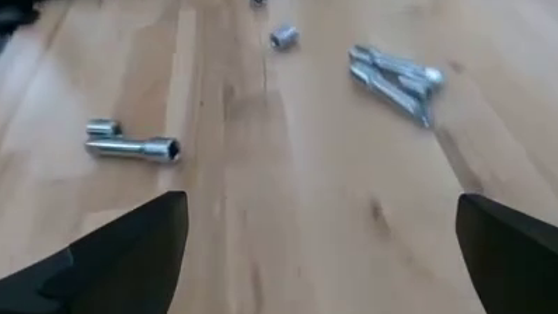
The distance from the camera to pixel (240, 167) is 28.8 centimetres.
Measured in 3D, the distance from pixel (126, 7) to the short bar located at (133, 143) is 24.2 centimetres.
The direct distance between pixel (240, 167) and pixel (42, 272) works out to 22.2 centimetres.
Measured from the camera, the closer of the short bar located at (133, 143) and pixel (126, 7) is the short bar located at (133, 143).
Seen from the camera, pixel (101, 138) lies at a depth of 31.6 centimetres.
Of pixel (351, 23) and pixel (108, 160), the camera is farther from pixel (351, 23).
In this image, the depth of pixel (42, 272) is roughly 6.7 centimetres.
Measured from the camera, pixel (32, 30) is 47.3 centimetres away.
